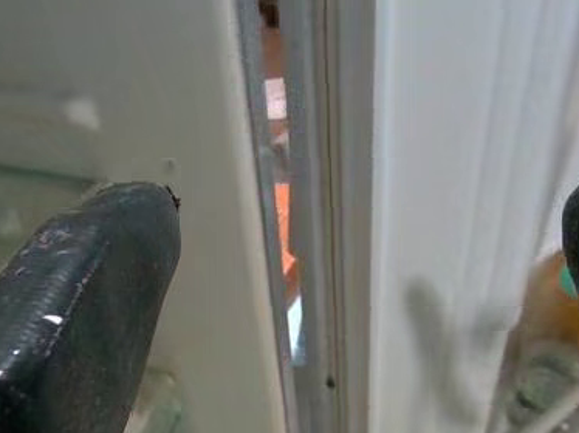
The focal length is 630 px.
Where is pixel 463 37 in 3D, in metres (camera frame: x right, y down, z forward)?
(0.072, -0.074, 0.252)

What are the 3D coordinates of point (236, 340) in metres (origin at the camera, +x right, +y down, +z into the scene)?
(-0.036, 0.084, 0.436)

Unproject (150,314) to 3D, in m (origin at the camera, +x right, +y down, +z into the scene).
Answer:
(-0.020, 0.014, 0.093)

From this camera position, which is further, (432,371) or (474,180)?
(432,371)

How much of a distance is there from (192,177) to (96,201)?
0.264 meters

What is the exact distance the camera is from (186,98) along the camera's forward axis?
313mm

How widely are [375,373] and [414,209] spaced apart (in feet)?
0.499

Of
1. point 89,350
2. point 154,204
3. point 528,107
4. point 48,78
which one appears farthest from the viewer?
point 48,78

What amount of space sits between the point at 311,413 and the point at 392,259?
0.562 ft

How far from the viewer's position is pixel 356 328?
0.402 m

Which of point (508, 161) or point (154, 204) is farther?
point (508, 161)

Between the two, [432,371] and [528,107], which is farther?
[432,371]

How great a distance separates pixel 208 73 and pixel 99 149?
90 millimetres

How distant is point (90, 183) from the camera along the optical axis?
372 millimetres

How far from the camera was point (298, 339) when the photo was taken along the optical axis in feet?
1.385

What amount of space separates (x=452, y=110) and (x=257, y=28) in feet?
0.316

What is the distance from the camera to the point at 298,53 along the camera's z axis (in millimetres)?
283

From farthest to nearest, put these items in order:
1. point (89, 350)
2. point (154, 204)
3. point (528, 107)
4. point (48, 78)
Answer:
point (48, 78), point (528, 107), point (154, 204), point (89, 350)

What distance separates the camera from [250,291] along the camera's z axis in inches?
15.64

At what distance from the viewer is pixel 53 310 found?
65 millimetres

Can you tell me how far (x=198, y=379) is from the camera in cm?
47.8

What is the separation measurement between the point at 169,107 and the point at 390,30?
0.120 m

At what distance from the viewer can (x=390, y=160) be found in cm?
31.6
